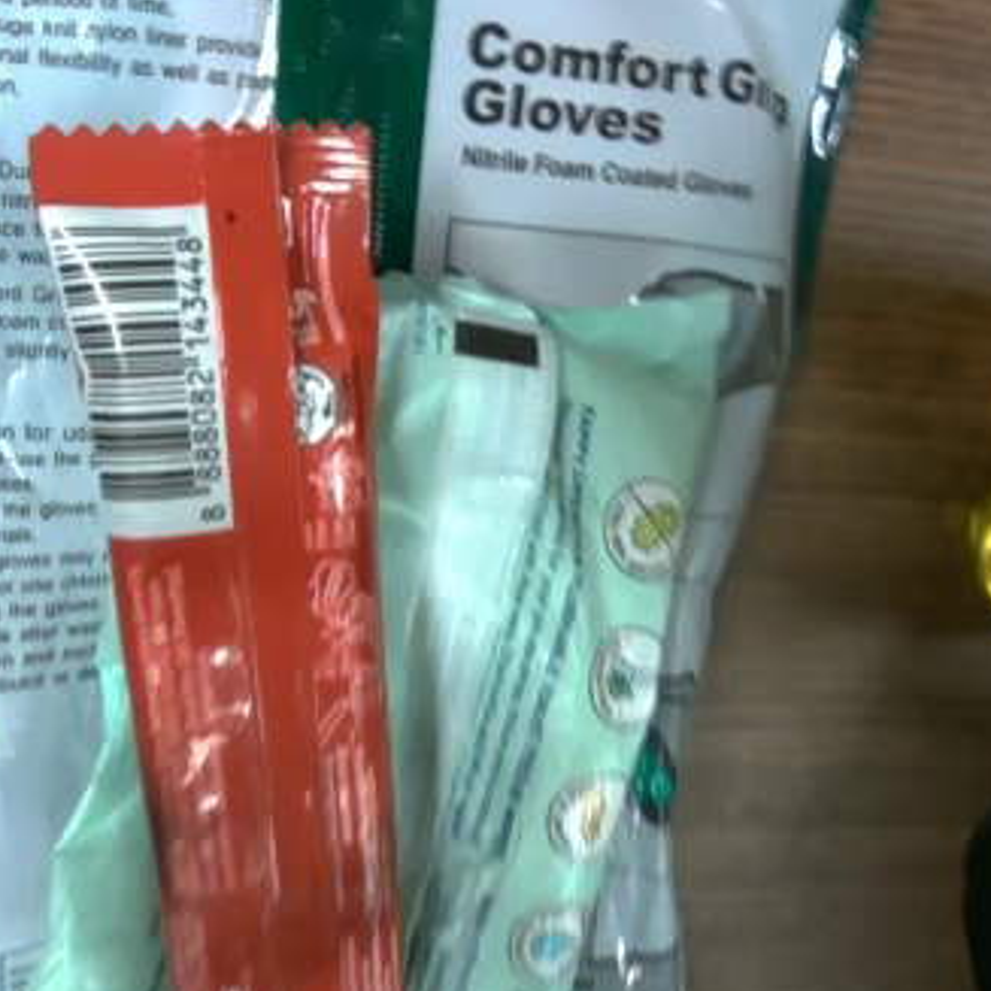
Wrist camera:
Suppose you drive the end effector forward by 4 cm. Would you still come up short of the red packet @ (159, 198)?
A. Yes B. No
B
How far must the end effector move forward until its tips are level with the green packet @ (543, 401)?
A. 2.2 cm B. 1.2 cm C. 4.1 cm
C
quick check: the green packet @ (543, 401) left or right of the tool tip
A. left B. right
B
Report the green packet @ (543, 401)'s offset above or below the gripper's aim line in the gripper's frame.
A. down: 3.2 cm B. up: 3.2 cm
B
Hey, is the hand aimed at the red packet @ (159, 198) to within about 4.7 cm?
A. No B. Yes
A
